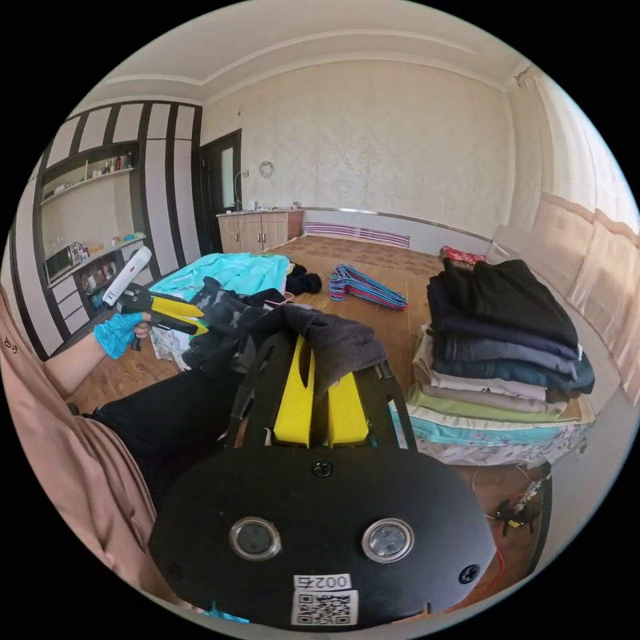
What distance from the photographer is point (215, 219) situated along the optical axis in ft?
10.319

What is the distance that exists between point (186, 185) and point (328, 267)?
3.757 meters

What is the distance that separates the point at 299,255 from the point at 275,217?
1085 millimetres

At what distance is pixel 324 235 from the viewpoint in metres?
2.590

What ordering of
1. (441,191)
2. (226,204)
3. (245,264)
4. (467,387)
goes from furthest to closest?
(226,204) → (441,191) → (245,264) → (467,387)

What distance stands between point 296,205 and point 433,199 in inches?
76.40

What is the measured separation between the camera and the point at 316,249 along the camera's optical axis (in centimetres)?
188.4

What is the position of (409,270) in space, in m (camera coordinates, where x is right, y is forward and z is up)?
(0.767, 1.499, 0.452)

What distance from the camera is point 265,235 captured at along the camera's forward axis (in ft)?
8.022

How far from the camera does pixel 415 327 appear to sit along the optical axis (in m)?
0.781

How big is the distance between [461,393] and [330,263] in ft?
4.267

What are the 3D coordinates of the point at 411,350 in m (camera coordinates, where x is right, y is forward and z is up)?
(0.338, 0.655, -0.108)

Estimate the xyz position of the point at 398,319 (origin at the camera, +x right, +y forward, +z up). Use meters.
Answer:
(0.355, 0.828, 0.013)

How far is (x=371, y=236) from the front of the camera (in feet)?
7.805

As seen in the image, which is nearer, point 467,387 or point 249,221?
point 467,387

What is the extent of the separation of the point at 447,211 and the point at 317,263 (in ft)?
6.415

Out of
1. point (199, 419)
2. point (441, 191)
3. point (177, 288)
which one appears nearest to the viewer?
point (199, 419)

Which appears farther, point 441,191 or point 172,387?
point 441,191

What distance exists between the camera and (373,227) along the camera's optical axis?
233.6cm

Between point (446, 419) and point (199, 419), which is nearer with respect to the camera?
point (199, 419)

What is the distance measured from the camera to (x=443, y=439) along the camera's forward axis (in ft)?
1.407

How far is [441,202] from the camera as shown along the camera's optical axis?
1822 mm

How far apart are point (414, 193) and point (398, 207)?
0.949ft
